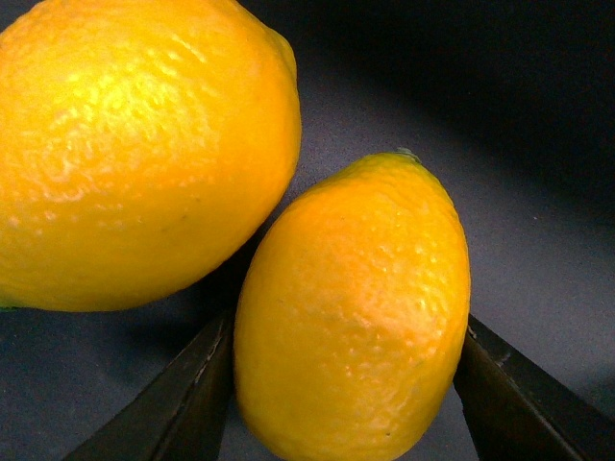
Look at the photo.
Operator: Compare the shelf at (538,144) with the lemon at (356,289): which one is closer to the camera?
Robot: the lemon
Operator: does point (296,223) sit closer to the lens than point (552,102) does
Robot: yes
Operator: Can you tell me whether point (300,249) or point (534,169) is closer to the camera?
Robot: point (300,249)
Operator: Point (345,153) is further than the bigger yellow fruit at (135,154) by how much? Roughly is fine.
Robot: 75 mm
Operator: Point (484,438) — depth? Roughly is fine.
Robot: 78 mm
